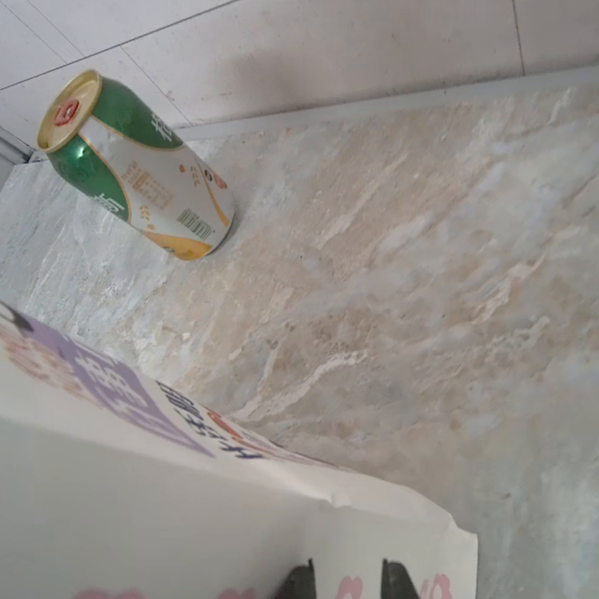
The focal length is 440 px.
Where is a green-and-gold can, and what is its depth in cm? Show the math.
Pixel: (104, 139)
Endpoints: (105, 207), (172, 131)
Size in the image = √((172 - 105)² + (207 - 131)²) = 101 px
True size ≈ 6.1 cm
Distance = focal length × true size / size in the image = 440 × 6.1 / 101 = 26.6 cm
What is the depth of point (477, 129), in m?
0.256
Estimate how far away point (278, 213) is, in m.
0.316
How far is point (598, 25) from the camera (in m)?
0.230
